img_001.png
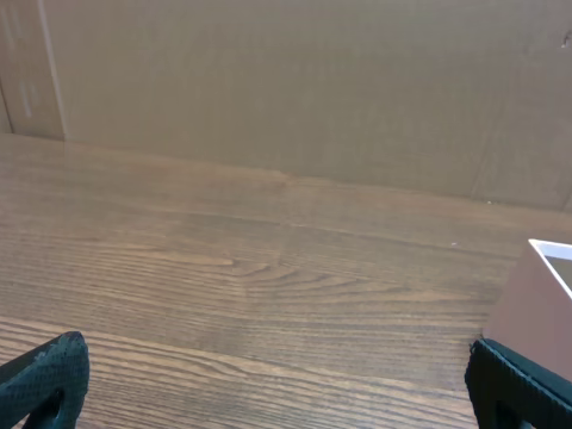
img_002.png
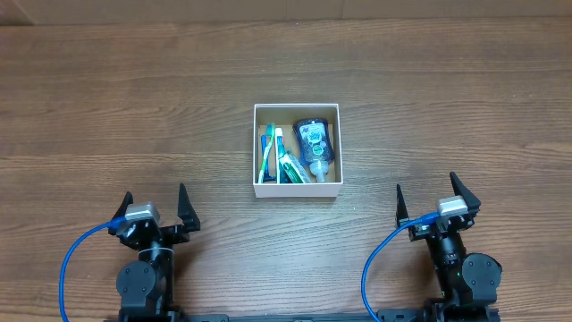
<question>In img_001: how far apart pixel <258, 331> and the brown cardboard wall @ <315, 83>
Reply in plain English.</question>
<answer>A string stretched from pixel <258, 331> to the brown cardboard wall @ <315, 83> would measure 0.368 meters.</answer>
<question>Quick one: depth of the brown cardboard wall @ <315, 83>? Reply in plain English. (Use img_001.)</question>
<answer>From where the picture was taken, the brown cardboard wall @ <315, 83> is about 0.549 meters away.</answer>
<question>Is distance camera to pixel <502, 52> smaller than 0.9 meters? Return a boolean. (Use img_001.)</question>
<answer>true</answer>
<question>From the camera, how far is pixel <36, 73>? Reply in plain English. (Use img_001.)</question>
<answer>Pixel <36, 73> is at a depth of 0.586 meters.</answer>
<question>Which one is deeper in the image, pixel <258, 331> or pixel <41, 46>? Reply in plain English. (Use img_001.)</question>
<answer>Between pixel <41, 46> and pixel <258, 331>, the more distant from the lens is pixel <41, 46>.</answer>
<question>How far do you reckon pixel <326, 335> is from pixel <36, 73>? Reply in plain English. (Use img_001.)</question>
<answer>Straight-line distance, pixel <326, 335> to pixel <36, 73>: 0.586 meters.</answer>
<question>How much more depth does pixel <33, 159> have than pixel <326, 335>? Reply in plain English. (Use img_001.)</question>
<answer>The difference in camera distance, pixel <33, 159> minus pixel <326, 335>, is 0.244 meters.</answer>
